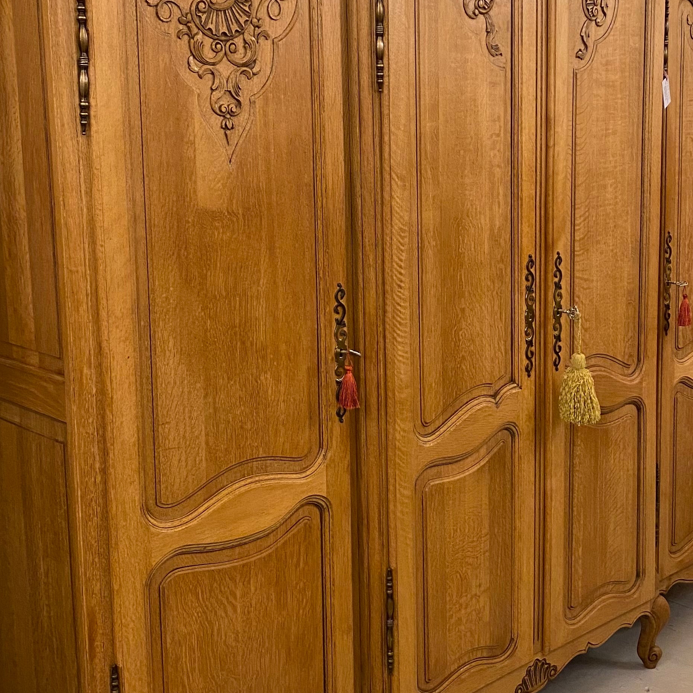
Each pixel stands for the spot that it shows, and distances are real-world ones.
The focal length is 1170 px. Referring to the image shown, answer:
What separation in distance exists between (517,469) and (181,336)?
0.87 m

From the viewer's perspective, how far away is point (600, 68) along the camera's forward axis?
2.45 m

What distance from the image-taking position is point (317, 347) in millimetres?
2067

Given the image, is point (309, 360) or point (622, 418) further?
point (622, 418)

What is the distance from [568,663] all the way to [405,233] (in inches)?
48.7

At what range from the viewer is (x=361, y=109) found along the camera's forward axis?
2038 mm

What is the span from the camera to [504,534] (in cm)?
243

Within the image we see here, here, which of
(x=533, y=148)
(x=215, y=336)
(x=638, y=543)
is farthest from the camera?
(x=638, y=543)

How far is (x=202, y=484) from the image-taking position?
193 centimetres

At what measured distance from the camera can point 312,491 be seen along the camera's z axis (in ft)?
6.86

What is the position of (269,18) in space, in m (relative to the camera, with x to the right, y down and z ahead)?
(-0.12, -0.53, 1.90)

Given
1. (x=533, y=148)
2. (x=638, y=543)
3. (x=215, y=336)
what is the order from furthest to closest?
(x=638, y=543)
(x=533, y=148)
(x=215, y=336)

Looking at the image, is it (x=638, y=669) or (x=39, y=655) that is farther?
(x=638, y=669)

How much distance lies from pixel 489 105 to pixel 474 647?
109 centimetres

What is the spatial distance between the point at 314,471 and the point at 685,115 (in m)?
1.33

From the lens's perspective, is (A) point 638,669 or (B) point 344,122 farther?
(A) point 638,669

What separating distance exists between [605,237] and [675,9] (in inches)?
22.8

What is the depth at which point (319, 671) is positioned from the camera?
216 centimetres

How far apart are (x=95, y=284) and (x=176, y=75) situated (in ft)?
1.13

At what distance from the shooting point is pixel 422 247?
2139 mm

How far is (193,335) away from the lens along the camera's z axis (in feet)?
6.19

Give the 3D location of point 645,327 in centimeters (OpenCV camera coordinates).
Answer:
(69, -5, 269)

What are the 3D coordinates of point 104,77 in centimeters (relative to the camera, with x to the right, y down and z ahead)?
(-35, -39, 171)
